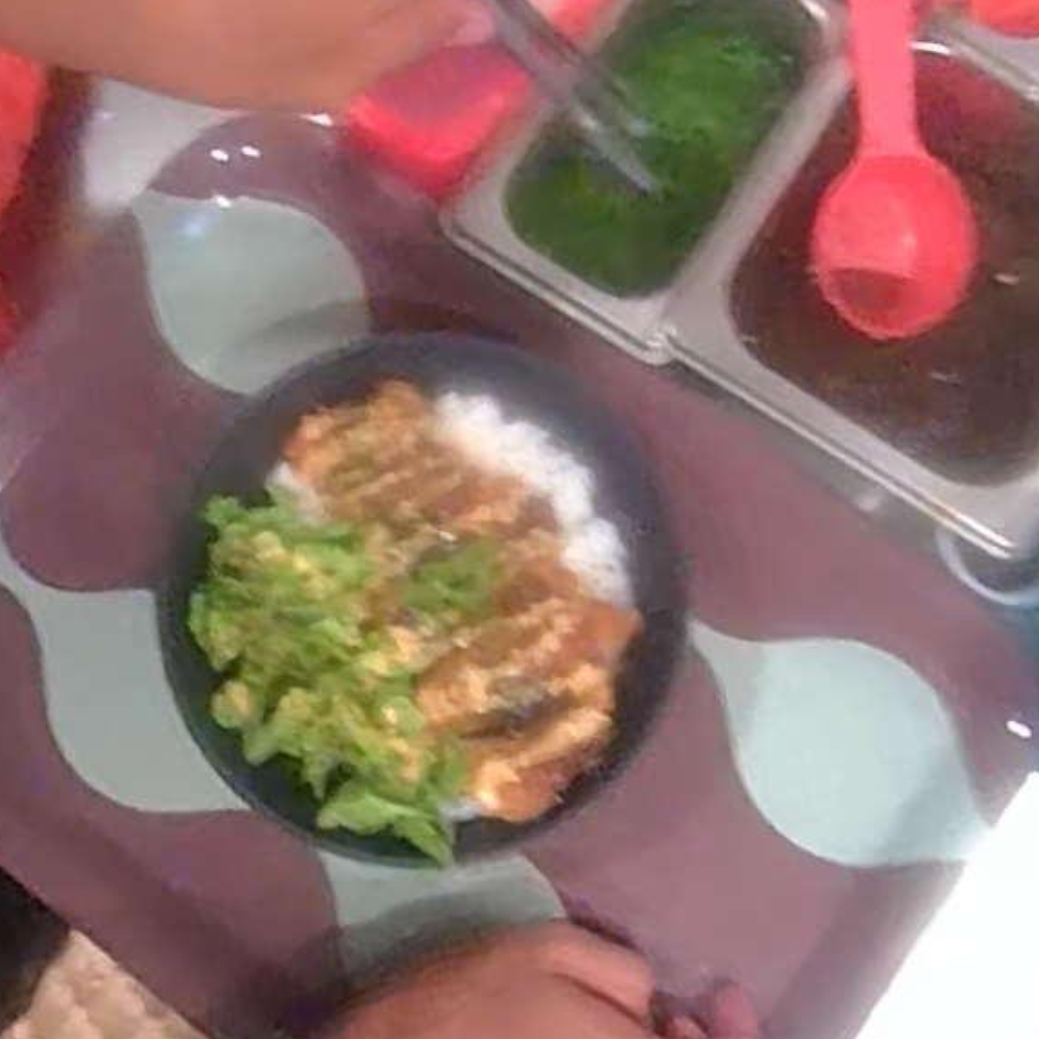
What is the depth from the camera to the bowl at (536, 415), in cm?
45.3
